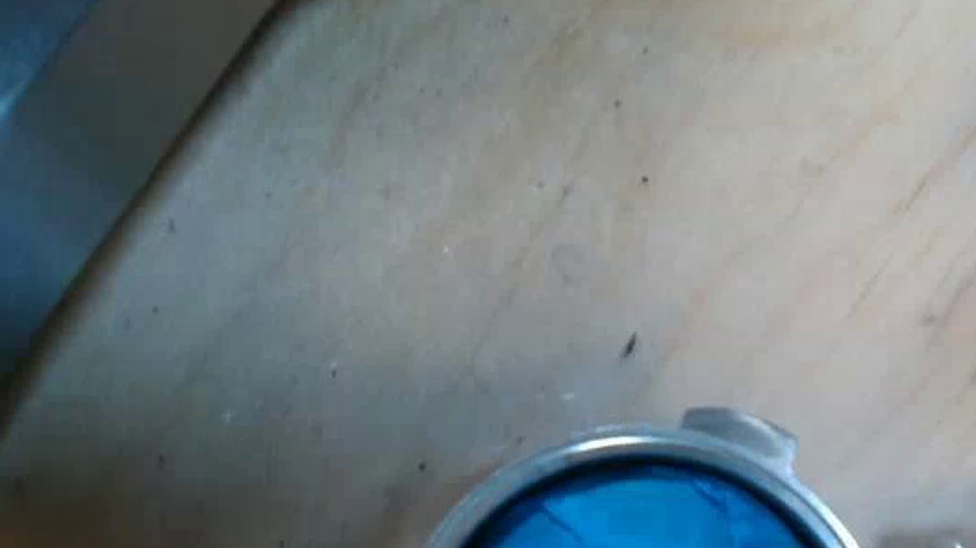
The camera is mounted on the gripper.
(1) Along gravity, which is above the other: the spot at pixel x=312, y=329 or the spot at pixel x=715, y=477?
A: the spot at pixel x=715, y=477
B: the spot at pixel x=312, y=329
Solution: A
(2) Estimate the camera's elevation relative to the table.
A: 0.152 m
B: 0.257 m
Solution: A
